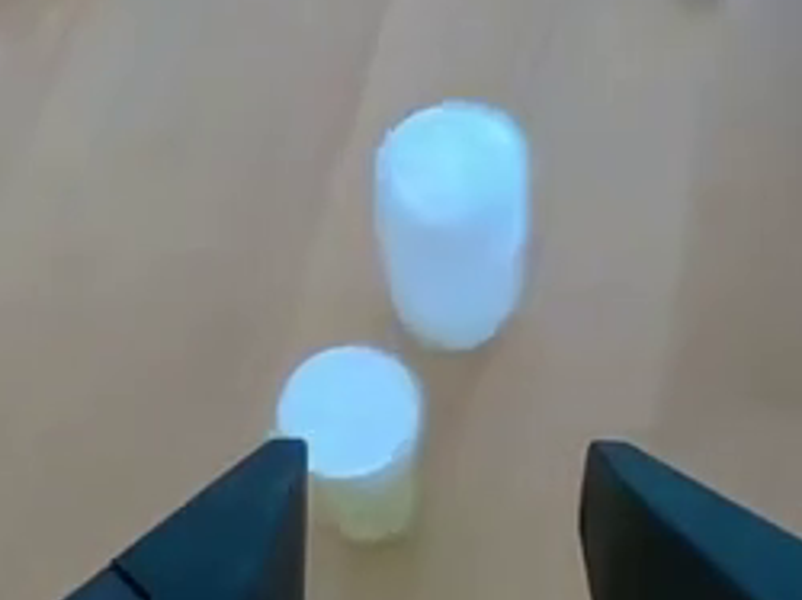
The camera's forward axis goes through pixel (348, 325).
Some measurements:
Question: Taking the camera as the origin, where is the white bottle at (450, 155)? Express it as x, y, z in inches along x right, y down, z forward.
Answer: [0.8, -1.4, 8.5]

